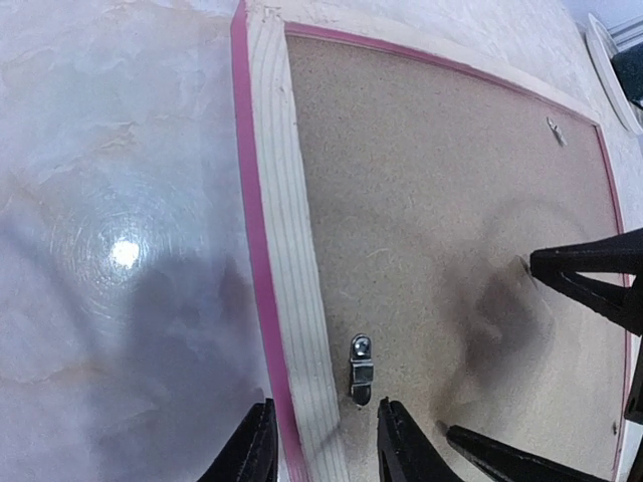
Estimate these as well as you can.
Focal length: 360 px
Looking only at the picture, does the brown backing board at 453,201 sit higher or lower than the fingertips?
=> Higher.
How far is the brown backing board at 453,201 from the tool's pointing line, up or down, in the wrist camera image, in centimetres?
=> 3.9 centimetres up.
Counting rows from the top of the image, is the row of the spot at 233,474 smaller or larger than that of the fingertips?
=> Larger.
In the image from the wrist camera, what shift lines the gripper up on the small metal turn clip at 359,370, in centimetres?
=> 1.1 centimetres right; 0.1 centimetres up.
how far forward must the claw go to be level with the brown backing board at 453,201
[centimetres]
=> 7.4 centimetres.
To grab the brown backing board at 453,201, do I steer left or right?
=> Right.
